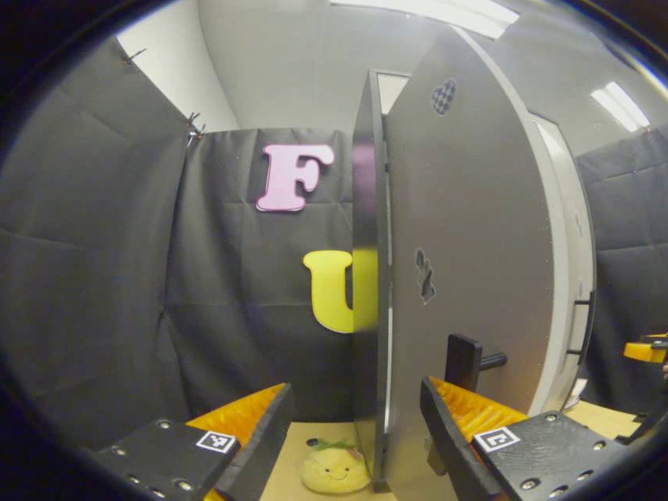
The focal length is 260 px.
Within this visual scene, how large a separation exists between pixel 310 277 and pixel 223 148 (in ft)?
2.451

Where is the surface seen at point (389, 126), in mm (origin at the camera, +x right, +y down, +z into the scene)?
(95, -255, 393)

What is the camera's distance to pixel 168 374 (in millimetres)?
679

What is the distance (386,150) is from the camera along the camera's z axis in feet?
1.293

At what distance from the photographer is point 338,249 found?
0.894m

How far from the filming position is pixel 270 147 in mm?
948

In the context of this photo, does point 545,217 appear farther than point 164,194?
No

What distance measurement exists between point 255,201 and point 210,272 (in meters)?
0.353

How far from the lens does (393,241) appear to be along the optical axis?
1.246ft

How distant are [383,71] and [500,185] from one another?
474mm

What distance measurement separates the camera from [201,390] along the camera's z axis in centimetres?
75.7

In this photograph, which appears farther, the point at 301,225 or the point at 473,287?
the point at 301,225

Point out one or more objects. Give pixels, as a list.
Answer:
- plush toy (335, 468)

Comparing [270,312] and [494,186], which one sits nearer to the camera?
[494,186]

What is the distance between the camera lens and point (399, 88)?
0.400 m

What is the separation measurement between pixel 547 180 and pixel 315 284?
2.641ft

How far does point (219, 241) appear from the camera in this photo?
0.887 m

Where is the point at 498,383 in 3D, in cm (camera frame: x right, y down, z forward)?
(11.5, 10.6, 12.4)
